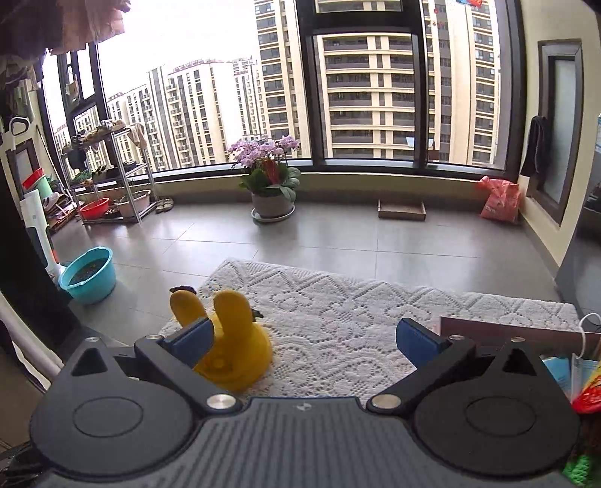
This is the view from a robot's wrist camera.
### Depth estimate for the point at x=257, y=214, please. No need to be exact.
6 ft.

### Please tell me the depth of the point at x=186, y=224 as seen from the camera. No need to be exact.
6 ft.

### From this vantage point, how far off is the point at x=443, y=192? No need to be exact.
5 ft.

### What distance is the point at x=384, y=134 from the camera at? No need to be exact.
5 ft.

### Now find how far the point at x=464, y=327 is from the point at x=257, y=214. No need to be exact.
5 ft.

